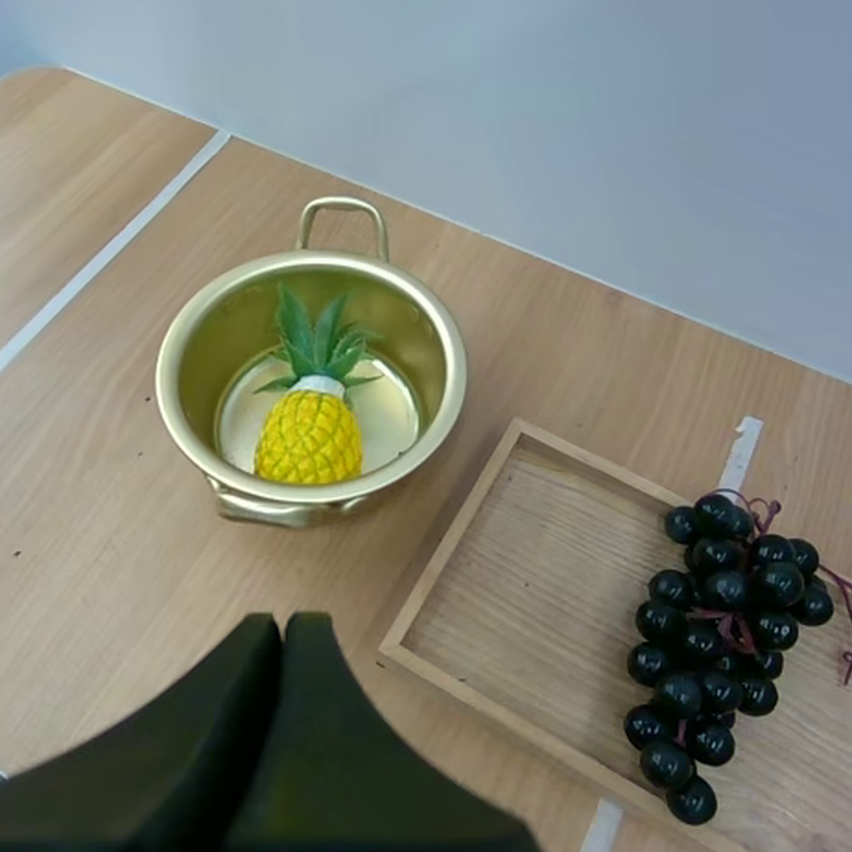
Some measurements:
Q1. Give me the width of the pot, please.
A1. 16.4 centimeters

